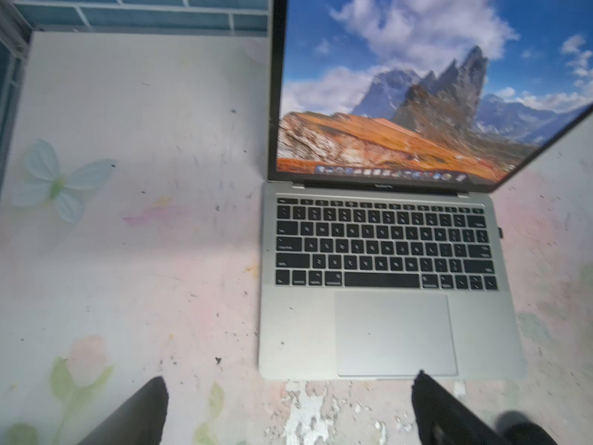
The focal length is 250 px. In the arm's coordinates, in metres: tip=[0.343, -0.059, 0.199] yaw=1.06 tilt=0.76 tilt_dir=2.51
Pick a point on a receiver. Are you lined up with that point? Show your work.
Receiver: at (500, 231)
Going straight down, the gripper lands at: (270, 338)
Error right in the image: about 0.308 m
Error up in the image: about 0.123 m
Image right, in the arm's axes = (cos(yaw), sin(yaw)) = (cos(1.06), sin(1.06)) = (0.489, 0.872)
Image up, in the arm's axes = (-sin(yaw), cos(yaw)) = (-0.872, 0.489)
Move = error right * image right + error up * image up = 0.308 * (0.489, 0.872) + 0.123 * (-0.872, 0.489) = (0.043, 0.329) m
Goal = tip + move = (0.343, -0.059) + (0.043, 0.329) = (0.386, 0.270) m
Distance to move = sqrt(0.043^2 + 0.329^2) = 0.332 m
Lined up (within 0.02 m)? 0.332 >= 0.02, so no
